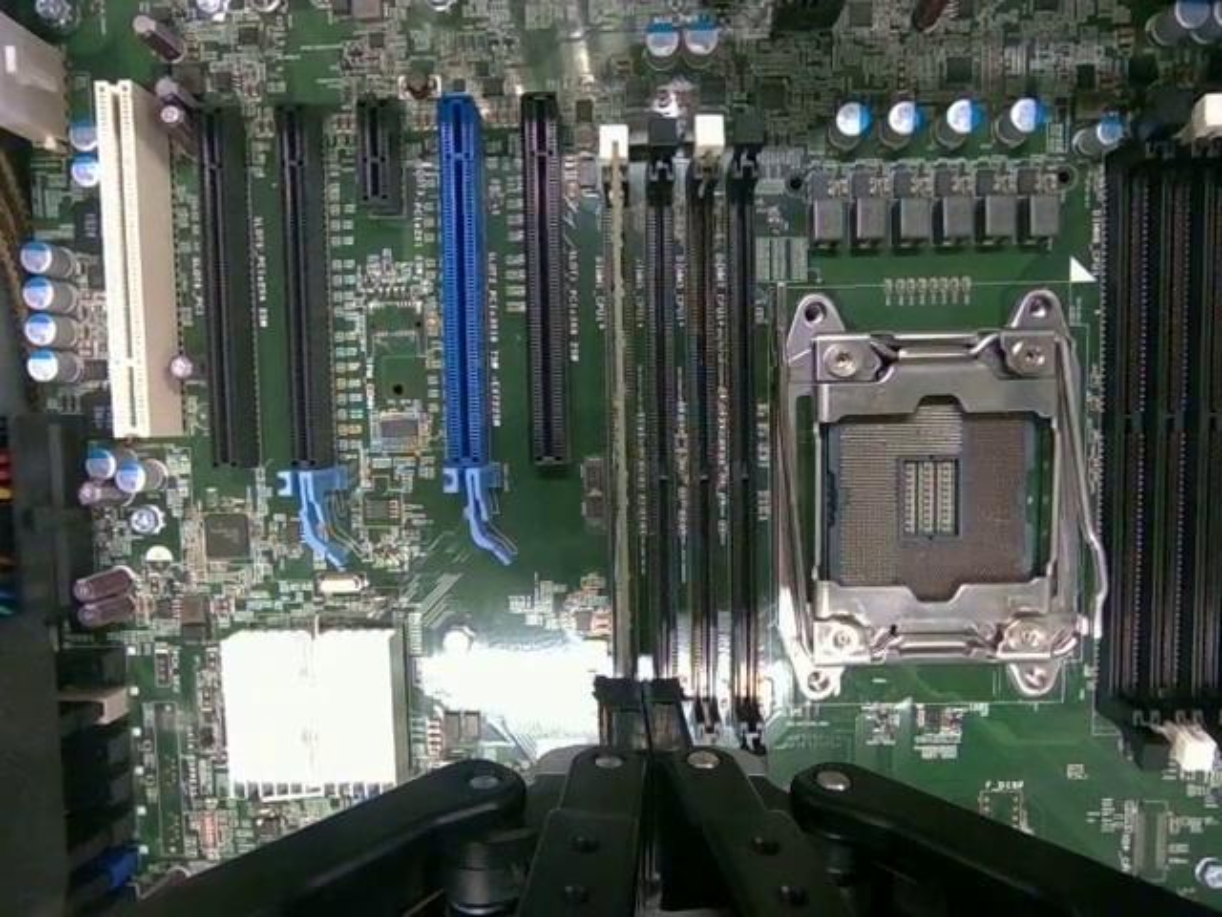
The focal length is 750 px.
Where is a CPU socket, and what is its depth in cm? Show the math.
Pixel: (936, 520)
Edges: (939, 334), (942, 662)
Size in the image = √((942 − 939)² + (662 − 334)²) = 328 px
True size ≈ 8.3 cm
Depth = focal length × true size / size in the image = 750 × 8.3 / 328 = 19.0 cm
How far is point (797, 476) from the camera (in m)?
0.190
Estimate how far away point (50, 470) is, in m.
0.185
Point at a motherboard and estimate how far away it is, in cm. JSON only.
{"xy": [516, 352], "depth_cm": 19.3}
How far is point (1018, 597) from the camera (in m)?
0.188
